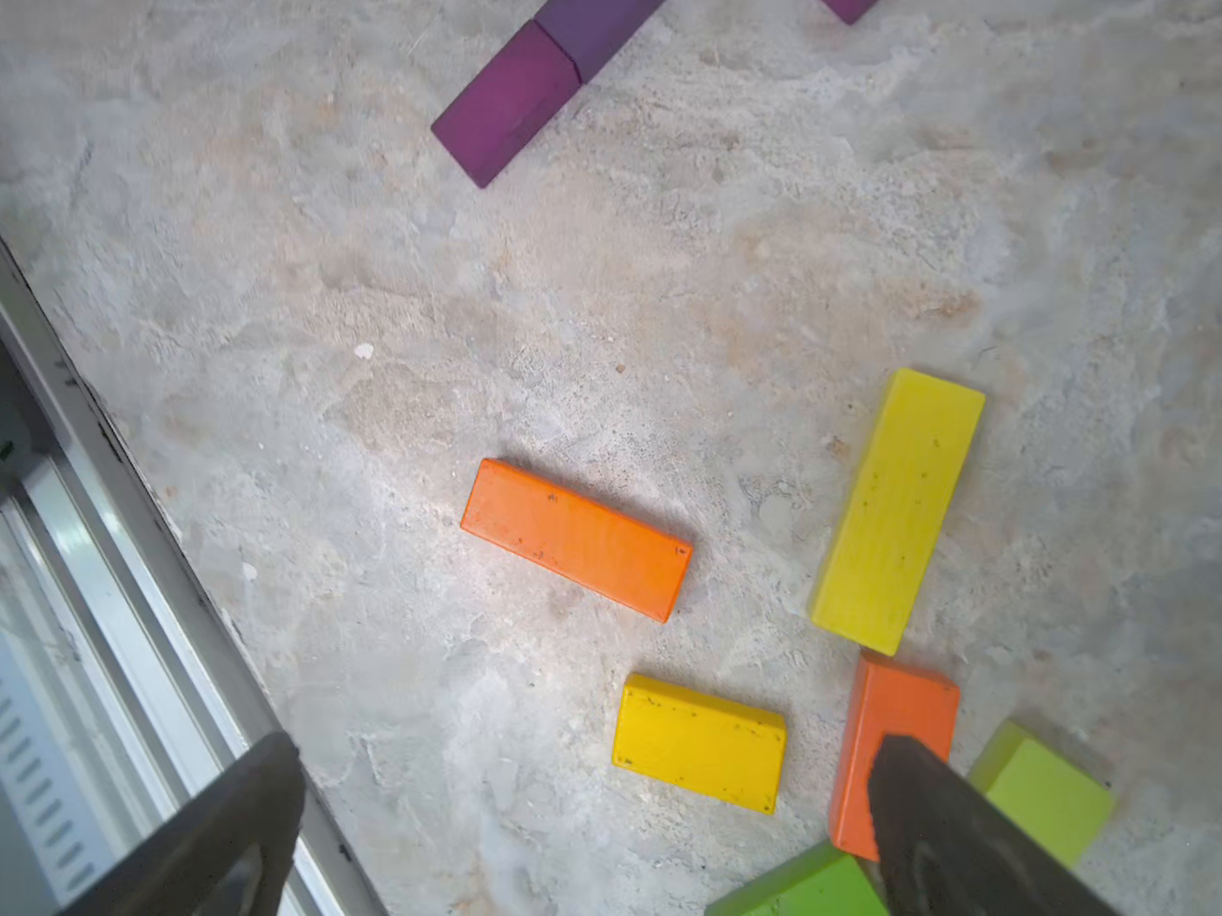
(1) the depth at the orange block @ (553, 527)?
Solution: 230 mm
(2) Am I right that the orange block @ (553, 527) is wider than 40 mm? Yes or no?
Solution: no
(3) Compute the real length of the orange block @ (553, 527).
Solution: 90 mm
